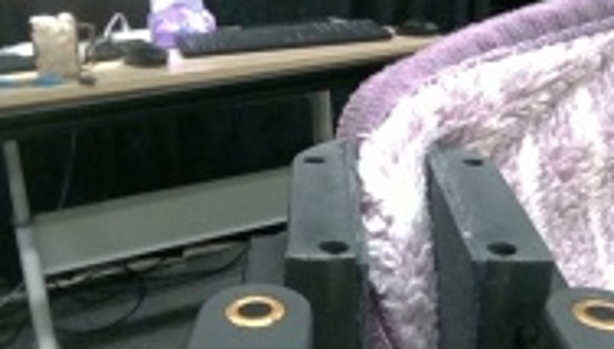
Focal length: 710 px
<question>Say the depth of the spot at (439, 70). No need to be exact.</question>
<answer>About 4 inches</answer>
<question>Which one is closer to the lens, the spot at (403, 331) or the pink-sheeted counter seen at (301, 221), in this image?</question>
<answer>I can't find the pink-sheeted counter in this picture.</answer>
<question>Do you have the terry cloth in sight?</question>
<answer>Yep</answer>
